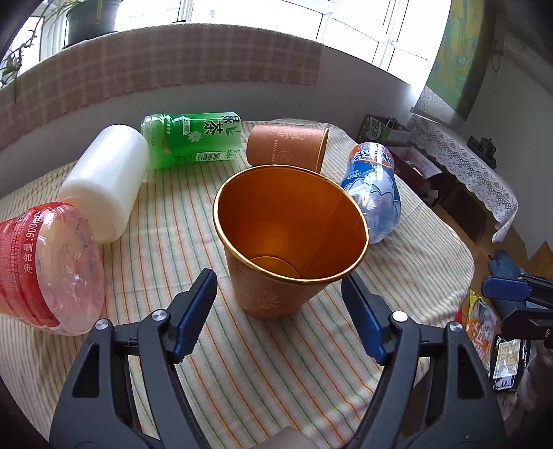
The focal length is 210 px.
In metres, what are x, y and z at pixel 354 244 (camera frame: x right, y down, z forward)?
(0.038, 0.012, 0.101)

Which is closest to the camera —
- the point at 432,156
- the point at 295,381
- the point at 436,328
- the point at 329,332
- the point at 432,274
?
the point at 436,328

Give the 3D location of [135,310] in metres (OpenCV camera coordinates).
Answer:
(-0.100, 0.064, 0.116)

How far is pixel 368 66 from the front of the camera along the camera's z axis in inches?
19.33

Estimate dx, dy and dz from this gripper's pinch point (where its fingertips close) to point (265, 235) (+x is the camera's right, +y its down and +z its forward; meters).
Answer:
(-0.008, -0.024, 0.011)

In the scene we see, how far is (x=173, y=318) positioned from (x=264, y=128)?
210 mm

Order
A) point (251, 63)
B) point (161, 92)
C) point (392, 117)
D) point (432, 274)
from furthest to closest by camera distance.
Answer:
point (392, 117)
point (251, 63)
point (161, 92)
point (432, 274)

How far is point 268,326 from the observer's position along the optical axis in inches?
5.25

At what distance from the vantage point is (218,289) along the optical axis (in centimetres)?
14.5

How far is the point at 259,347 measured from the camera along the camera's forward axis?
0.12 metres

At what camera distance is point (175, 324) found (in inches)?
2.61

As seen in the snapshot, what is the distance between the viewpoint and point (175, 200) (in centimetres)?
19.5

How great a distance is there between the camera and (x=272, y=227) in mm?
140

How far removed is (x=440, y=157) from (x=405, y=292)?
949 millimetres

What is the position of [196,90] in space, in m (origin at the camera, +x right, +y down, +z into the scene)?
(-0.158, -0.251, 0.337)

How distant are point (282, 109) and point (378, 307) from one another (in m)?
0.50

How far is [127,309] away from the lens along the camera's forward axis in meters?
0.11

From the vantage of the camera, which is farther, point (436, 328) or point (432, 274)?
point (432, 274)

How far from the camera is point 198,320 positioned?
0.08 meters

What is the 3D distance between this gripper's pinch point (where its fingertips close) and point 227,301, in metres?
0.04

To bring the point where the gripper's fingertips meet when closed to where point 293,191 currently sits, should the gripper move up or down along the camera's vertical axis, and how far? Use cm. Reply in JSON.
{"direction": "up", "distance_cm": 5.1}

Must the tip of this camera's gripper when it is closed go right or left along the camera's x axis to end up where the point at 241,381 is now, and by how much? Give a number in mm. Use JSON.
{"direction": "left", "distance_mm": 22}

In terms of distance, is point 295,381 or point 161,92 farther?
point 161,92

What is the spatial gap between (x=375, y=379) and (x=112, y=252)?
0.23m

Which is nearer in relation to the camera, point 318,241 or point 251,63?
point 318,241

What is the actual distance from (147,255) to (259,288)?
0.12 meters

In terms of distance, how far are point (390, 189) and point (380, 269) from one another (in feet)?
0.25
